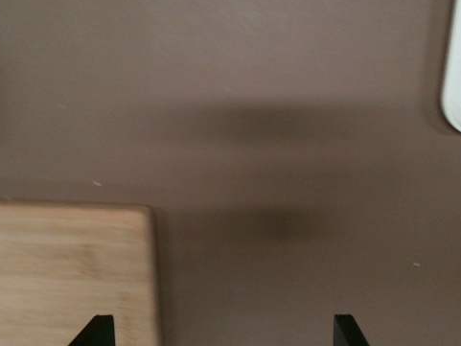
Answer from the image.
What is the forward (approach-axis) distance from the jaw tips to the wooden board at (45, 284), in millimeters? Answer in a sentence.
To be level with the wooden board at (45, 284), the gripper must still advance 187 mm.
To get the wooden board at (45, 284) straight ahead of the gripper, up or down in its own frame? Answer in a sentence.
For pointing at the wooden board at (45, 284), the required vertical shift in the gripper frame is down.
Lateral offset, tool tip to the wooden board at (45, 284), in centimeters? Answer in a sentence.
The off-center distance of the wooden board at (45, 284) from the gripper centerline is 18.6 cm to the left.
